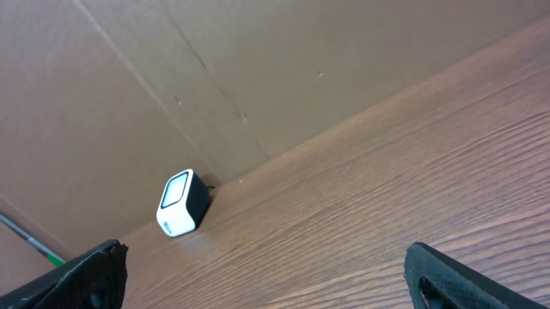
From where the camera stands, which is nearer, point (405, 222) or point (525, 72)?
point (405, 222)

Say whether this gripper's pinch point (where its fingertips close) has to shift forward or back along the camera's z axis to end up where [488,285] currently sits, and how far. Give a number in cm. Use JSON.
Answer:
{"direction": "back", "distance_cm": 3.0}

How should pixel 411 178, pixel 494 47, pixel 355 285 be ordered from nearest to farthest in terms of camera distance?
pixel 355 285 → pixel 411 178 → pixel 494 47

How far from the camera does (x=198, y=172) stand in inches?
27.93

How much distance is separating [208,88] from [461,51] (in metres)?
0.51

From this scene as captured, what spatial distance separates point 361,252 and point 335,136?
304 mm

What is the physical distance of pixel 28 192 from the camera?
2.633ft

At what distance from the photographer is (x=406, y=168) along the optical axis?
1.231ft

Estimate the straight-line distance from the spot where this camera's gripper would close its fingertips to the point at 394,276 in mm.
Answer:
223

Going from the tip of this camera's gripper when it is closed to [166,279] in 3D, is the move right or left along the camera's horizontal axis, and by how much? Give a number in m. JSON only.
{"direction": "left", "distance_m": 0.188}

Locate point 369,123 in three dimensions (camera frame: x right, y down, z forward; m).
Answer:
(0.187, -0.058, 0.536)

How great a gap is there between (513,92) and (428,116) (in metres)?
0.11

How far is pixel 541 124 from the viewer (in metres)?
0.31

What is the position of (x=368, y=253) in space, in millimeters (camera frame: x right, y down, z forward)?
(104, 109, 301)

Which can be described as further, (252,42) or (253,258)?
(252,42)

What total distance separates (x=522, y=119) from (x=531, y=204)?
0.458ft

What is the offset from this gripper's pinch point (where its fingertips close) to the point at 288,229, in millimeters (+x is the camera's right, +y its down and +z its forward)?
(24, 78, 319)

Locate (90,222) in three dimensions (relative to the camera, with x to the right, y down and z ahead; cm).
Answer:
(-55.2, 21.1, 83.9)

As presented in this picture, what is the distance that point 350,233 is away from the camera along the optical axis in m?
0.34

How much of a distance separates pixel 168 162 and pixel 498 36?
74.5 cm

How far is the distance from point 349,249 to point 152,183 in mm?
587

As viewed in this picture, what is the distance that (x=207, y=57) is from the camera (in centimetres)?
57.1

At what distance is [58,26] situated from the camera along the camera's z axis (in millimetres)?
568

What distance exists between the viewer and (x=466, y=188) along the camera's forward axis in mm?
299

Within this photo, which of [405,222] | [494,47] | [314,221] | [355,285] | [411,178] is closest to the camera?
[355,285]

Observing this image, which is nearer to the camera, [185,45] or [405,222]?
[405,222]

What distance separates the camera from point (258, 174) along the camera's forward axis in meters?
0.63
